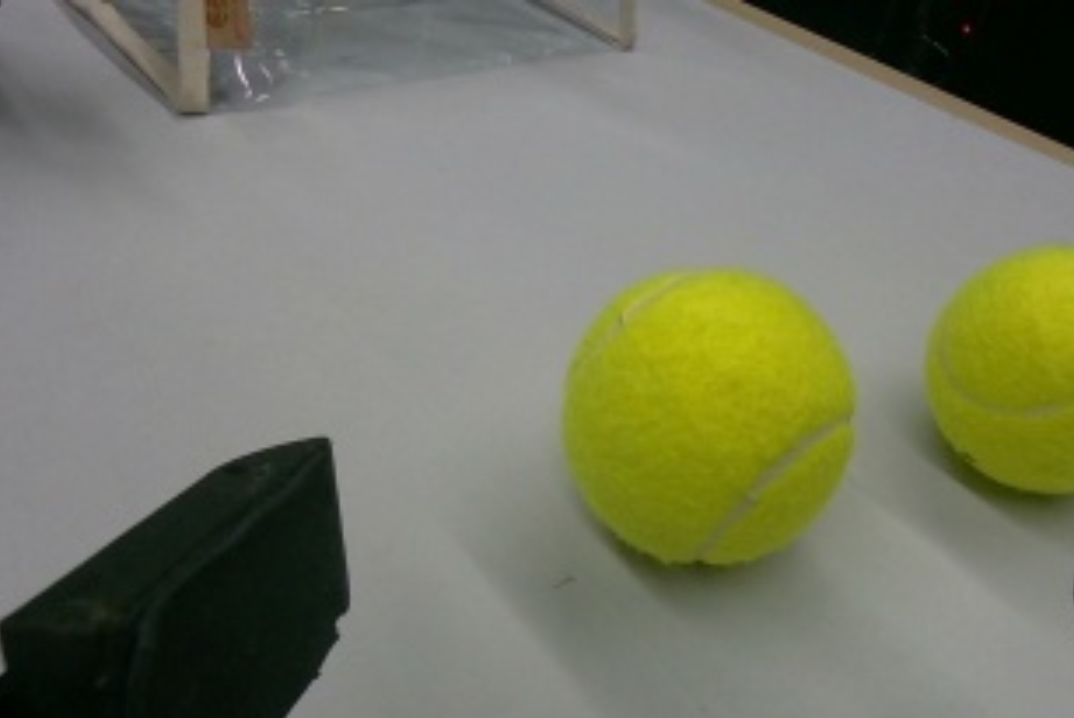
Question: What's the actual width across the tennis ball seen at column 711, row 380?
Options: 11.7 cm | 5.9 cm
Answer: 5.9 cm

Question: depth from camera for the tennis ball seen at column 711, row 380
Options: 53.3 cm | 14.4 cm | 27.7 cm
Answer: 14.4 cm

